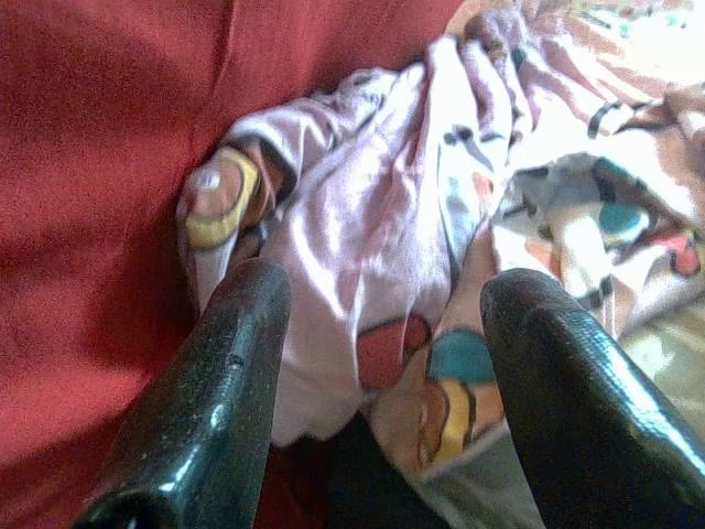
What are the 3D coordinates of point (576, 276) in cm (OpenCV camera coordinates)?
(14.2, 0.6, 27.8)

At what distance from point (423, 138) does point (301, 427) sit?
0.728 feet

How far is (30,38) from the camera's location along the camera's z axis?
0.368ft

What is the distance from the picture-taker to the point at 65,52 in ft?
0.403

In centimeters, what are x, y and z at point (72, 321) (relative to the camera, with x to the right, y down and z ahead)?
(-12.4, 2.4, 19.5)

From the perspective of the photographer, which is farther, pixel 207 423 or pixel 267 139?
pixel 267 139

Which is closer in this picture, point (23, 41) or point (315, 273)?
point (23, 41)

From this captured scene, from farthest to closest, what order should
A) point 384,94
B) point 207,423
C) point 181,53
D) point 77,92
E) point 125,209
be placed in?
1. point 384,94
2. point 125,209
3. point 181,53
4. point 77,92
5. point 207,423

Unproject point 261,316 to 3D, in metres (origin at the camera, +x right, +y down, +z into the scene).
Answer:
(-0.016, 0.009, 0.076)

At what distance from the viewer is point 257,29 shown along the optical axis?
0.694ft

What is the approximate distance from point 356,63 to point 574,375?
0.422 m

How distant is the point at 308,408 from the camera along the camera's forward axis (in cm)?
26.6

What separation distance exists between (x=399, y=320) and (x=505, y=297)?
0.180 meters

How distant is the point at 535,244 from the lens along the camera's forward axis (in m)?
0.295

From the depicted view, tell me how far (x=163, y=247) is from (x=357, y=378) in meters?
0.135

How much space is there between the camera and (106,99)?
0.481 feet

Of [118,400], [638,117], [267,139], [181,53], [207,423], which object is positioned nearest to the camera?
[207,423]

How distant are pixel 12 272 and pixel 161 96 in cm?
8.3

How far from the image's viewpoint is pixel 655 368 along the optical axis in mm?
290

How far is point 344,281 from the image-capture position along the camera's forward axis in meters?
0.263

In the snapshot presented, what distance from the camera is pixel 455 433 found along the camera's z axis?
0.753 feet

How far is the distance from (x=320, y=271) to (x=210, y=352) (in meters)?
0.195

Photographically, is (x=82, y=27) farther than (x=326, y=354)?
No
